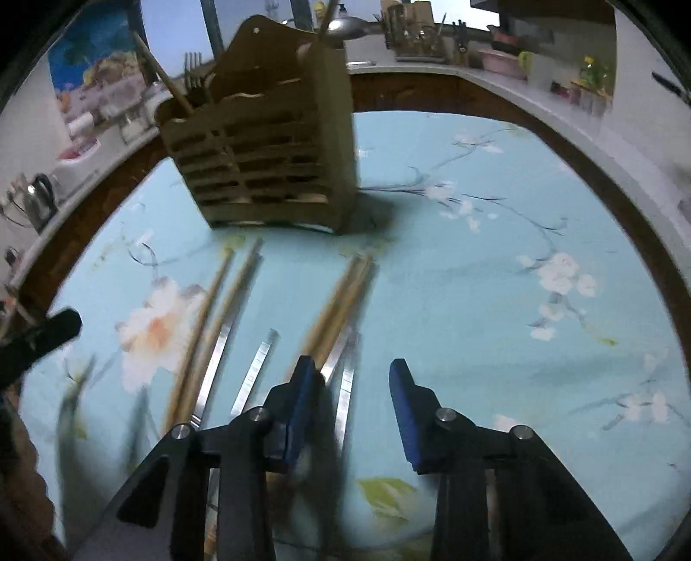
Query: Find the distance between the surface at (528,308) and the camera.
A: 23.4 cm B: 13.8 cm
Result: B: 13.8 cm
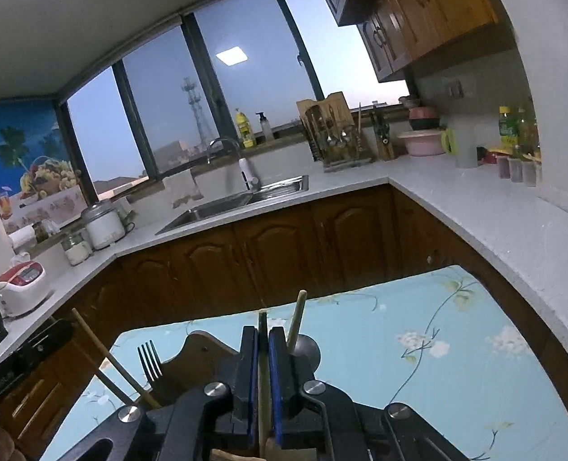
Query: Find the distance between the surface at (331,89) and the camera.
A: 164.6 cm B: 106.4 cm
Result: A: 164.6 cm
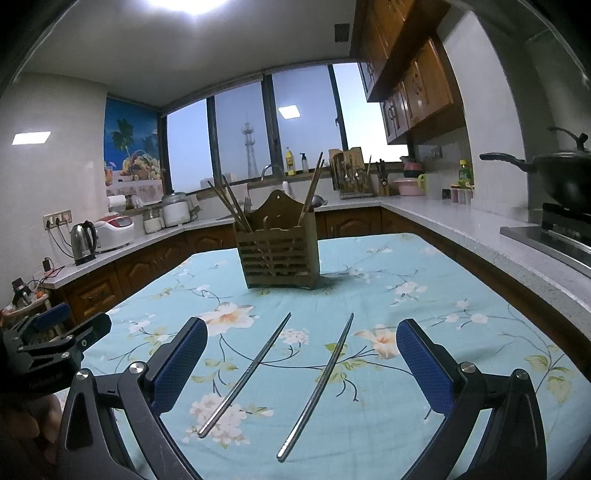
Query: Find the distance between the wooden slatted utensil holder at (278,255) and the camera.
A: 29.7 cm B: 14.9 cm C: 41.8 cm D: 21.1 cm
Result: C: 41.8 cm
